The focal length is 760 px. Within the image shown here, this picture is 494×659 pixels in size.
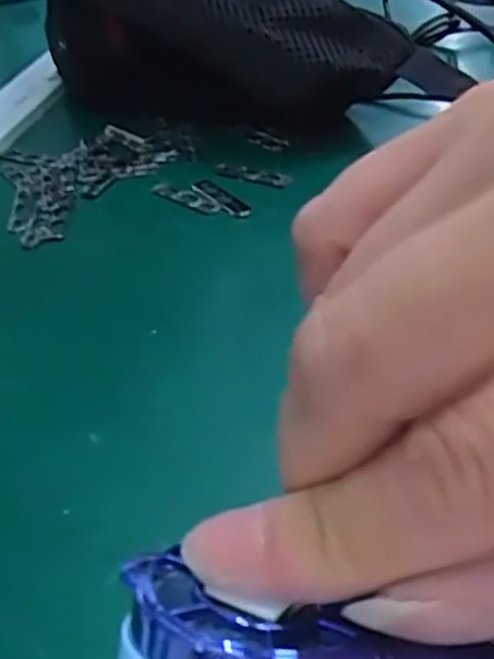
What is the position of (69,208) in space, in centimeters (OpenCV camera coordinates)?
(-8.7, -5.9, 38.1)

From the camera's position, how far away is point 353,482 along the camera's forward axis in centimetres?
10.3

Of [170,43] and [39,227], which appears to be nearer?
[39,227]

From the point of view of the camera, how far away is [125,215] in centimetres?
37.8

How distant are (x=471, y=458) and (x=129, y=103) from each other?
1.286 ft

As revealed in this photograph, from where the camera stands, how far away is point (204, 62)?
0.40 metres

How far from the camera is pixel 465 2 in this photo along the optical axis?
1.676 ft

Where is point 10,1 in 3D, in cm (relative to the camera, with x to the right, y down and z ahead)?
(-21.4, -29.6, 72.0)

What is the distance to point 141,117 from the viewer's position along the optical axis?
447mm

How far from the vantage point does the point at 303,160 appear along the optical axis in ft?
1.31

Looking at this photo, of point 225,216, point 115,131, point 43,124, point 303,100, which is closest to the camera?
point 225,216

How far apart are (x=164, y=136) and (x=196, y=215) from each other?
3.38 inches

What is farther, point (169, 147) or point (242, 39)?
point (169, 147)

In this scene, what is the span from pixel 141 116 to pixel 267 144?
0.270 feet

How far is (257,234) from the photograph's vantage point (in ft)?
1.21

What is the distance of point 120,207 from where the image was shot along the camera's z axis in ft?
1.25

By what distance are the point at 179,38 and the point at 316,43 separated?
0.07 metres

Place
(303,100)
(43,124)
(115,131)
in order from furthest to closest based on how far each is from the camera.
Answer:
(43,124), (115,131), (303,100)

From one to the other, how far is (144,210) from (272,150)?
0.08 metres

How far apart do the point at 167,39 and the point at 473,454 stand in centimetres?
36.4

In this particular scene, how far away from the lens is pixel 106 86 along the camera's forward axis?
0.44 metres

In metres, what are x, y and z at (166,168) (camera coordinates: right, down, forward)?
(-0.042, -0.084, 0.405)

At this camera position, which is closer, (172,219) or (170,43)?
(172,219)
